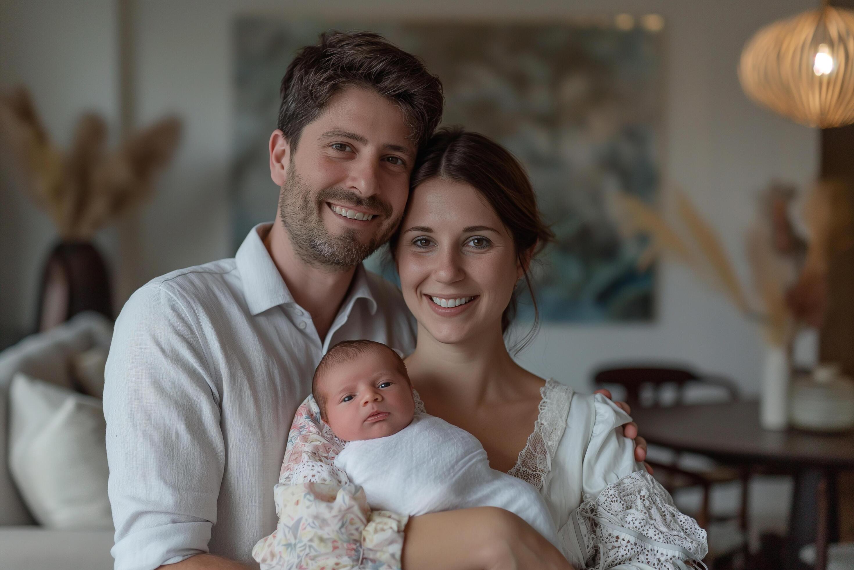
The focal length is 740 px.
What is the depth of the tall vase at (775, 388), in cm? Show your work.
Opposite edges: (777, 346), (773, 430)
Real span ≈ 36.4 cm
Span in pixels = √((777 − 773)² + (430 − 346)²) = 84 px
Distance from the camera = focal length × real span ÷ span in pixels = 740 × 36.4 ÷ 84 = 320.7 cm
